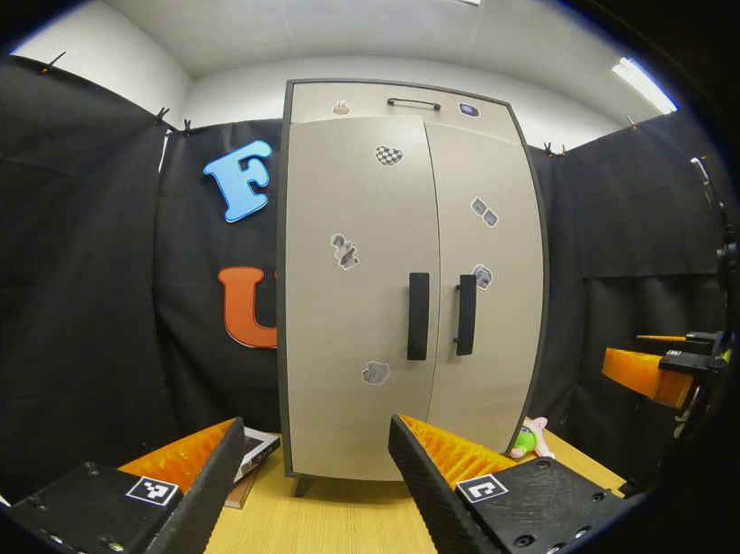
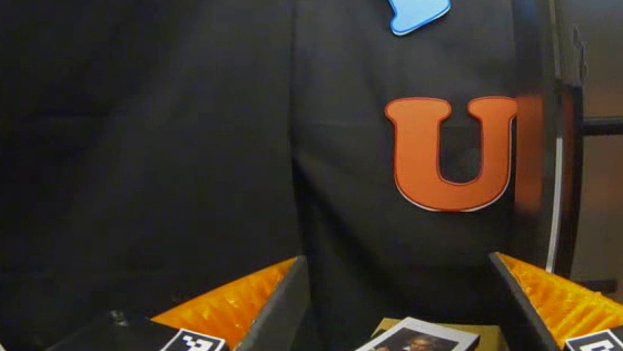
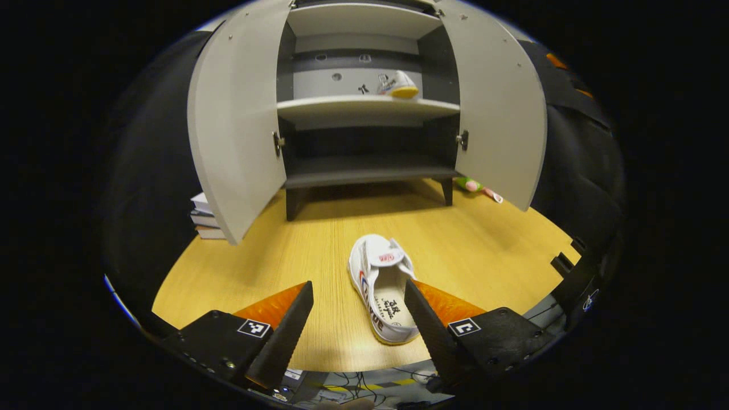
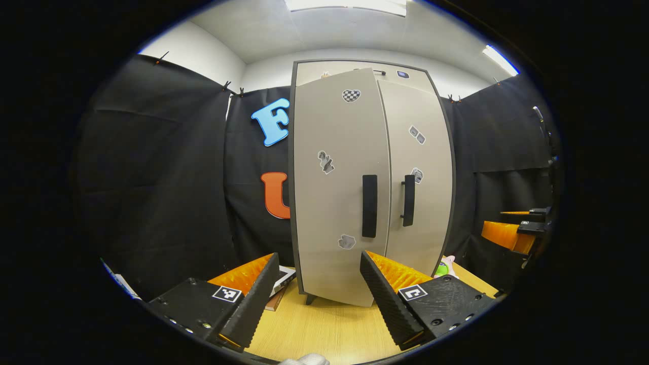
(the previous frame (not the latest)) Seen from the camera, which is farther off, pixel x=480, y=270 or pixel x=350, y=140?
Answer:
Checking pixel x=480, y=270 against pixel x=350, y=140, the farther from the camera turns out to be pixel x=350, y=140.
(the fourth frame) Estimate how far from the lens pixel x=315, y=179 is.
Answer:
The distance between the camera and pixel x=315, y=179 comes out to 15.1 inches.
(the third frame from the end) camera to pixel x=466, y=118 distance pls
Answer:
The distance from the camera to pixel x=466, y=118 is 30.1 inches.
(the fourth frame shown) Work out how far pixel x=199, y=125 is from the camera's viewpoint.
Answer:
The estimated depth of pixel x=199, y=125 from the camera is 25.7 inches.
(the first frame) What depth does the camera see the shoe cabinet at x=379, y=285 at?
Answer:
The camera sees the shoe cabinet at x=379, y=285 at a depth of 16.8 inches.
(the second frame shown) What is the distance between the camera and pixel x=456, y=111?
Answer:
Pixel x=456, y=111 has a depth from the camera of 30.5 inches.
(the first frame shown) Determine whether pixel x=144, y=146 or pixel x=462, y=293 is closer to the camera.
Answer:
The nearer to the camera, of pixel x=144, y=146 and pixel x=462, y=293, is pixel x=462, y=293.
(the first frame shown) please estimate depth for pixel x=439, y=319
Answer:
In camera coordinates, pixel x=439, y=319 has a depth of 17.0 inches.
